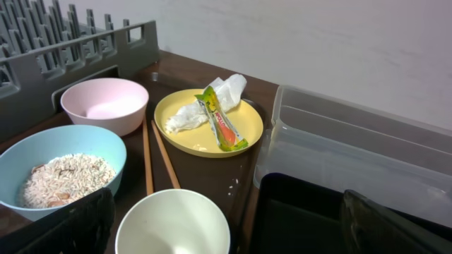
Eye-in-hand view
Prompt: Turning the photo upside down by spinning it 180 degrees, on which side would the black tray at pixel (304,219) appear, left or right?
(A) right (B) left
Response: B

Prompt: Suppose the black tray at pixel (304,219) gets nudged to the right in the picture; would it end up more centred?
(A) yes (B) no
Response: B

